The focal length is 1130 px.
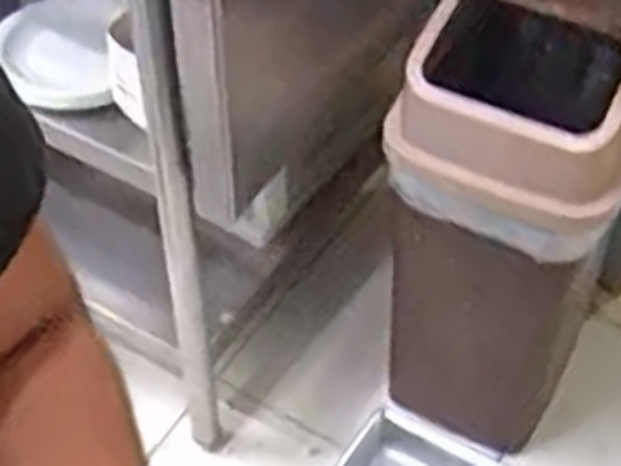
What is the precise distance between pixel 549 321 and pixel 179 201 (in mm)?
472

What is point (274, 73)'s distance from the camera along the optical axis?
1.455m

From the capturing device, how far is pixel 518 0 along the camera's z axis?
3.610 feet

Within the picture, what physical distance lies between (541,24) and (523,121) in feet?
0.326

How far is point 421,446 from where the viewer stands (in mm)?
644

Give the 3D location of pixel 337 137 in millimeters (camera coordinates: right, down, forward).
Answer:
(35, -123, 1440)

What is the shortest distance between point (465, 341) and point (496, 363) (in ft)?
0.155

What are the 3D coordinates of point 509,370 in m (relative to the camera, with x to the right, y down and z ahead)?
(0.246, 0.170, 1.407)

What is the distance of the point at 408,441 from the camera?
2.123ft

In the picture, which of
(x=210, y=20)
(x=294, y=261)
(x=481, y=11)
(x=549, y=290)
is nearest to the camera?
(x=210, y=20)

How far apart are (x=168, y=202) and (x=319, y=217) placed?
30.6 cm

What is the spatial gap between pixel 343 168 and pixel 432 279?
183 mm

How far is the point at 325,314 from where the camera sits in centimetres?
151.3

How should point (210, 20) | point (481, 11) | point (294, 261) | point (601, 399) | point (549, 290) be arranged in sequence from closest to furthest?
point (210, 20)
point (481, 11)
point (549, 290)
point (294, 261)
point (601, 399)

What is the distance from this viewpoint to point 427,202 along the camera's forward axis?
1247 millimetres

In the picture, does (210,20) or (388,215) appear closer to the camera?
(210,20)

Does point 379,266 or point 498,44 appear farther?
point 379,266

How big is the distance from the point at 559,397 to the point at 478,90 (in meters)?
0.795

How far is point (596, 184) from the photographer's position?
1.199 metres

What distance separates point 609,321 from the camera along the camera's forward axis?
1713 mm

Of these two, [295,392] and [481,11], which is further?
[295,392]

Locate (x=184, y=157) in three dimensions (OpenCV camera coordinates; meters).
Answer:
(-0.127, -0.076, 1.138)

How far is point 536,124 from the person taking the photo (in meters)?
1.137
